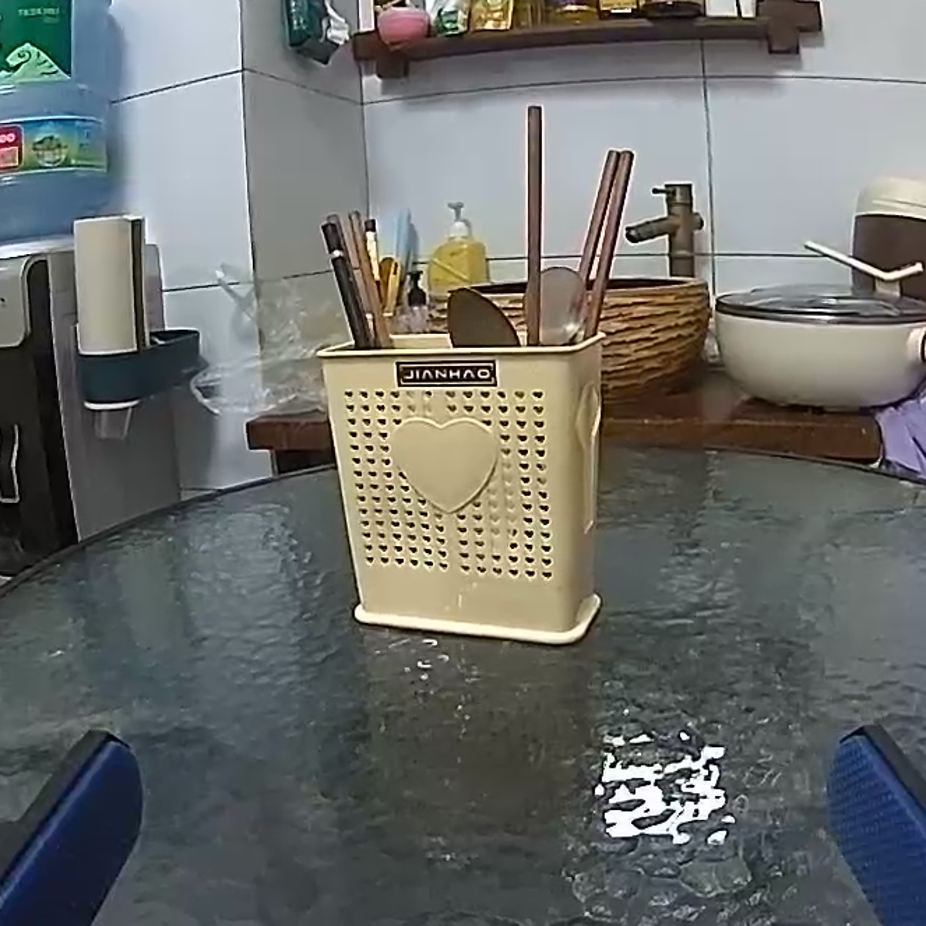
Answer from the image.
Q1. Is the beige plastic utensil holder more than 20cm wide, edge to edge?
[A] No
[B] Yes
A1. A

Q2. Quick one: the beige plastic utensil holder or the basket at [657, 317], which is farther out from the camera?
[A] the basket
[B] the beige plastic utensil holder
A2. A

